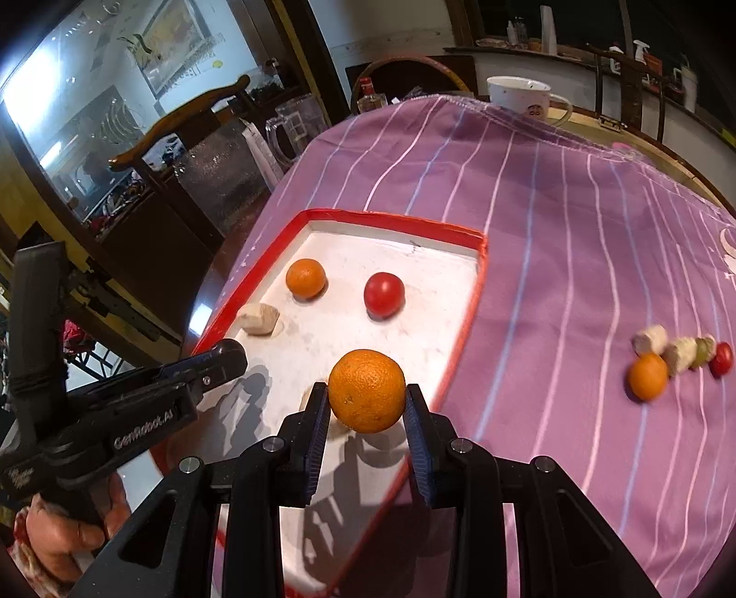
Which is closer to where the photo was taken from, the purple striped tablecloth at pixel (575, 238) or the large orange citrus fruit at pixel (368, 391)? the large orange citrus fruit
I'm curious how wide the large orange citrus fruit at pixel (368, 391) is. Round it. 3 centimeters
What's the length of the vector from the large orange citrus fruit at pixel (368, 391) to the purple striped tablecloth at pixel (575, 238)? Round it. 25 centimeters
